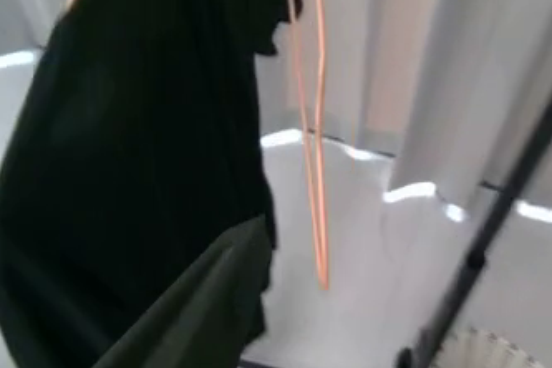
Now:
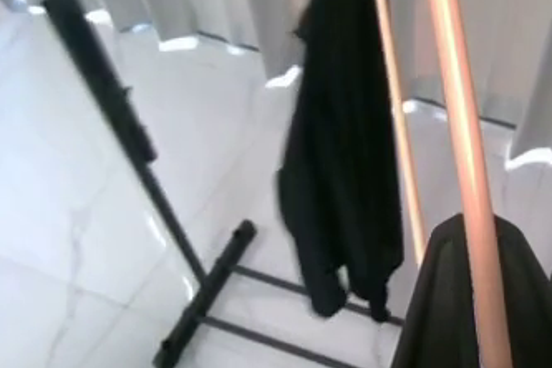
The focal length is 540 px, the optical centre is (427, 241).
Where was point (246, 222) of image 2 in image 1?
hidden
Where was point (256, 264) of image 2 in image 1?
hidden
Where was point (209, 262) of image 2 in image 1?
hidden
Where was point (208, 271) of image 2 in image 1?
hidden
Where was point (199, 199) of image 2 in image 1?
hidden
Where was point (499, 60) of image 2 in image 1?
[373, 91]
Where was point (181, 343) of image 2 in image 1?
out of view
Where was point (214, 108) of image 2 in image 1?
hidden
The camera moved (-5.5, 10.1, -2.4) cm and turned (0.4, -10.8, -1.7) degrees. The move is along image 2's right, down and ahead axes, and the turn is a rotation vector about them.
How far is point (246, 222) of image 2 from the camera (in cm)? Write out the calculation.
In image 1: hidden, so can't triangulate
Estimated depth ≈ 132.5 cm
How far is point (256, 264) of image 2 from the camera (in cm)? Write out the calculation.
In image 1: hidden, so can't triangulate
Estimated depth ≈ 129.7 cm
